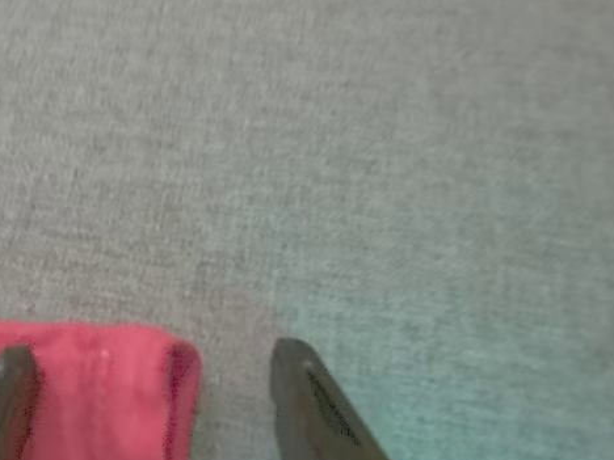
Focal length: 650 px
Question: Estimate how far from the lens the surface at (x=302, y=127) is.
a. 0.194 metres
b. 0.133 metres
c. 0.284 metres
Answer: b

Question: Estimate how far from the lens the surface at (x=19, y=442) is.
a. 0.163 metres
b. 0.082 metres
c. 0.323 metres
Answer: b

Question: Estimate how far from the lens the surface at (x=217, y=283) is.
a. 0.110 metres
b. 0.059 metres
Answer: a

Question: Estimate how far from the lens the surface at (x=64, y=129) is.
a. 0.124 metres
b. 0.265 metres
Answer: a

Question: Estimate how far from the lens the surface at (x=308, y=19) is.
a. 0.558 metres
b. 0.152 metres
c. 1.070 metres
d. 0.291 metres
Answer: b

Question: Estimate how far from the lens the surface at (x=266, y=122) is.
a. 0.132 metres
b. 0.215 metres
c. 0.350 metres
Answer: a

